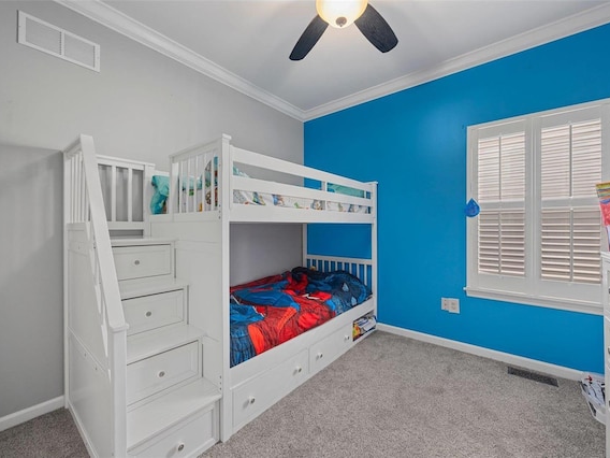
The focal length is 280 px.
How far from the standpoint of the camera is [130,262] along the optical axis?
1652 millimetres

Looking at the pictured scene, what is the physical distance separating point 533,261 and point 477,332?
2.52 ft

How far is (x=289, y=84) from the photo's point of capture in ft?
9.96

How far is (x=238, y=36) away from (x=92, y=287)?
2.10 m

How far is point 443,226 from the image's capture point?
8.97 feet

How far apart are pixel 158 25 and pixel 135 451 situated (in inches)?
106

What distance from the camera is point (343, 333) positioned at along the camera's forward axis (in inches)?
101

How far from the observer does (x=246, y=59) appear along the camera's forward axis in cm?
258

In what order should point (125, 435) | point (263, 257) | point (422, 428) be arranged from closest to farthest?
point (125, 435), point (422, 428), point (263, 257)

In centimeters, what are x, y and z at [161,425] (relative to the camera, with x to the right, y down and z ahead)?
(-65, 89, 126)

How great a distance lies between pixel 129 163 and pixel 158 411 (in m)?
1.64

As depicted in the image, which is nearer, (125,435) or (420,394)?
(125,435)

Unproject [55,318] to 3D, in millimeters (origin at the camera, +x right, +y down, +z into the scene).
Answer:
(-1612, 578, 1773)

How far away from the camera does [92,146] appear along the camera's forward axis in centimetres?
154

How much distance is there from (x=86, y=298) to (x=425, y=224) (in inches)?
109

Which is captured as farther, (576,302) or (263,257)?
(263,257)

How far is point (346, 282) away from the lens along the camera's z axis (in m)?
2.94

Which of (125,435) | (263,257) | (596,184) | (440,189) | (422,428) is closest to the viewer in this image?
(125,435)

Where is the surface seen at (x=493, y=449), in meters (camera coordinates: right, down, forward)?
(0.97, 1.14, 1.48)

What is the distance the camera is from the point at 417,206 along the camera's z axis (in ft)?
9.49

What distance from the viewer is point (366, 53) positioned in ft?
8.20

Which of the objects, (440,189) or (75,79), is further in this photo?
(440,189)

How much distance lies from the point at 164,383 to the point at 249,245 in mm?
1743
